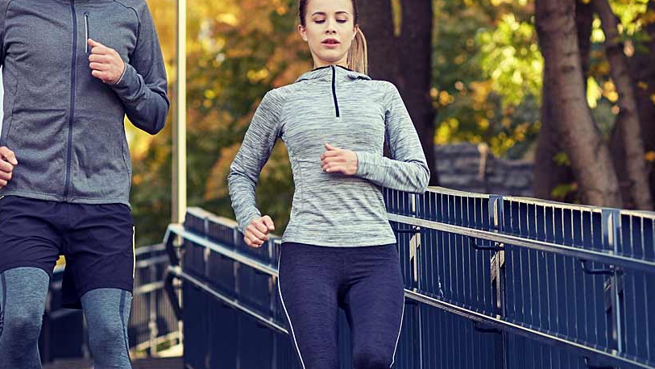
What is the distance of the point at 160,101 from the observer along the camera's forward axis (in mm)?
5601

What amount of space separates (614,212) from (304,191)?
99 centimetres

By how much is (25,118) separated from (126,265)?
1.79 ft

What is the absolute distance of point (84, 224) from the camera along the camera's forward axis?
5395 mm

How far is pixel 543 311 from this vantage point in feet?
20.2

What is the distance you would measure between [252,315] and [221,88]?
73.1ft

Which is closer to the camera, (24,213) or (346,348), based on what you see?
(24,213)

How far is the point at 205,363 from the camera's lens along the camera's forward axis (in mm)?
13647

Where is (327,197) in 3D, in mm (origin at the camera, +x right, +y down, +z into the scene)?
(1, 42, 5529)

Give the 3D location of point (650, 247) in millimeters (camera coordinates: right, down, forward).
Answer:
(980, 191, 5268)

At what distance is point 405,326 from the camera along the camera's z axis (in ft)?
25.9

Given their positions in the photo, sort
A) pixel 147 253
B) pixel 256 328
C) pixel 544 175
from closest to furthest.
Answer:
pixel 256 328
pixel 544 175
pixel 147 253

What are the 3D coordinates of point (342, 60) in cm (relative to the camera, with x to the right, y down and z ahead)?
(5, -41, 574)

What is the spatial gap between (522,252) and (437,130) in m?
26.5

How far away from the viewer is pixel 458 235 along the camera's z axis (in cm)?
710

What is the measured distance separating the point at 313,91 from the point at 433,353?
2131mm

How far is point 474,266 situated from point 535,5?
21.0ft

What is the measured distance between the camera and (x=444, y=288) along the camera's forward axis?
7.34 m

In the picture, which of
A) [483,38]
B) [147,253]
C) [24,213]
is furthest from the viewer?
[483,38]

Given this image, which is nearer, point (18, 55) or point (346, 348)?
point (18, 55)

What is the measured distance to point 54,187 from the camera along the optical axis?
536 centimetres

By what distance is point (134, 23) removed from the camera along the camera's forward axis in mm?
5633

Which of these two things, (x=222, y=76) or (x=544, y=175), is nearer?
(x=544, y=175)
